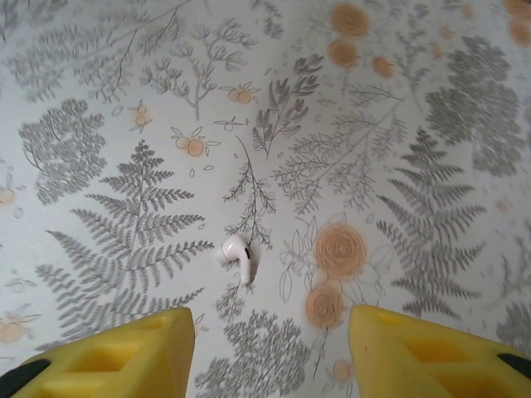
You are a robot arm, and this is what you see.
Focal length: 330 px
Query: Moving the fern-printed table cover at [349, 134] which way, right or left, would make it less off-centre in the picture?
Result: left
Query: Suppose the planner flips the frame vertically. Which side, right or left, holds the fern-printed table cover at [349, 134]?
Result: right
